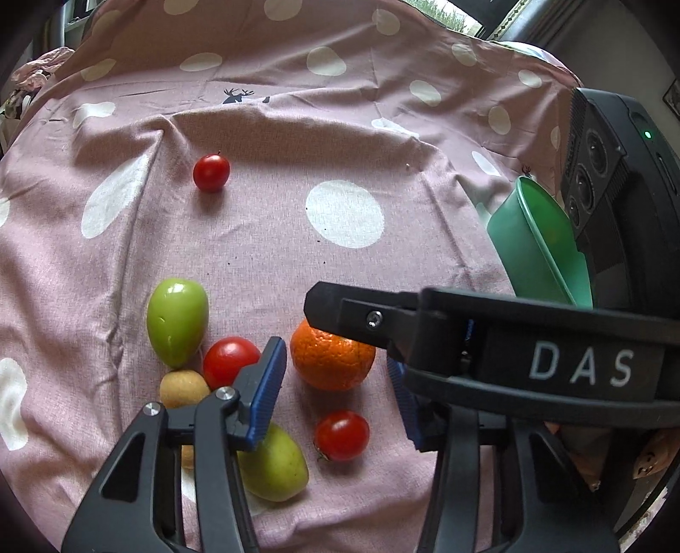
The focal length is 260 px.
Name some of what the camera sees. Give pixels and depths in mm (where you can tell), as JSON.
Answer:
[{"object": "lone tomato", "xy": [211, 172], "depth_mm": 153}, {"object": "black speaker-like box", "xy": [612, 179]}, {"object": "green bowl", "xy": [537, 246], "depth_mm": 158}, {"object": "orange", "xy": [332, 361], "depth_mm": 110}, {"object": "pink spotted cloth", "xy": [272, 238], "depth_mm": 169}]

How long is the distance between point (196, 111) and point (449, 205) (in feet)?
0.783

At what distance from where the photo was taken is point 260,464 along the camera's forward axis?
80mm

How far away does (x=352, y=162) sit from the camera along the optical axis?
22.2 cm

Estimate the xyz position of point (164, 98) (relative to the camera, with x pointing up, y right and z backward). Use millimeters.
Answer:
(206, -202, -192)

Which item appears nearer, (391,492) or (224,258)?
(391,492)

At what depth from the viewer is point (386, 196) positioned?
22.5 cm

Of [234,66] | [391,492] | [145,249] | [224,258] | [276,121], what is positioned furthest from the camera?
[234,66]

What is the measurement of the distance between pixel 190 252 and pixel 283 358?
92 millimetres

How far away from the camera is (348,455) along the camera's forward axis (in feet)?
0.341

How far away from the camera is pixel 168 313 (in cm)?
9.6

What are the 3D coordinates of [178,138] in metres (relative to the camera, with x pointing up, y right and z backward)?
(0.107, -0.124, -0.149)

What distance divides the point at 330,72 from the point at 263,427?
421 millimetres

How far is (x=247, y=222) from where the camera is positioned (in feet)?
0.548

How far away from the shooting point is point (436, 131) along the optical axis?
0.348 metres

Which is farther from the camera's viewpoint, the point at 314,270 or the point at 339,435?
the point at 314,270

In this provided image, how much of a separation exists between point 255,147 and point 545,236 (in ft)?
1.209

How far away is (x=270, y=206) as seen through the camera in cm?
18.0
